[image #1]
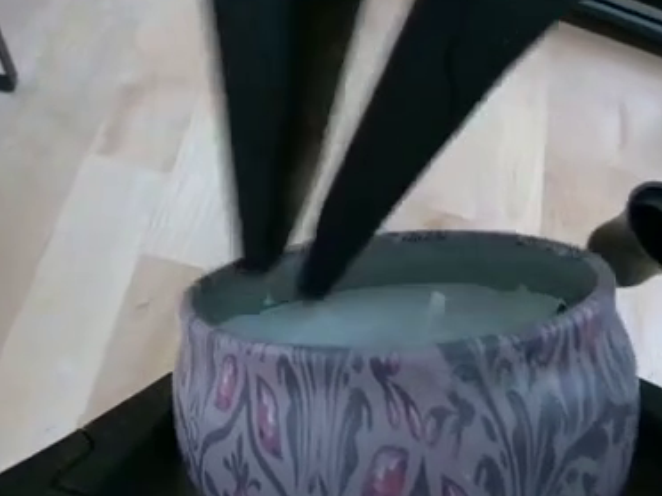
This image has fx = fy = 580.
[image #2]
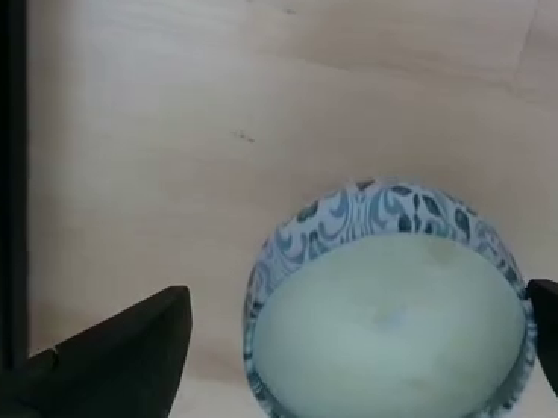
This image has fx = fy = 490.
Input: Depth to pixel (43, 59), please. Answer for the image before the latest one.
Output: roughly 0.342m
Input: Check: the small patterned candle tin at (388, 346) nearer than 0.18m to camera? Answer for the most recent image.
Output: yes
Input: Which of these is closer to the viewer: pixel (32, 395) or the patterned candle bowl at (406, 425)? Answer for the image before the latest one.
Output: the patterned candle bowl at (406, 425)
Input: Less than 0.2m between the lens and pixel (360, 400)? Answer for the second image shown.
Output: yes
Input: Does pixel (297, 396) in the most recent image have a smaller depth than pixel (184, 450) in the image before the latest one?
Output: no
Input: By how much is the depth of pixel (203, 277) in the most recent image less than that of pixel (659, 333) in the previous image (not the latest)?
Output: 0.237m
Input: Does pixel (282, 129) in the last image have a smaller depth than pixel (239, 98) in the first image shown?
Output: no
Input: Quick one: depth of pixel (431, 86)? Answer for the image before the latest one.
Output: roughly 0.062m
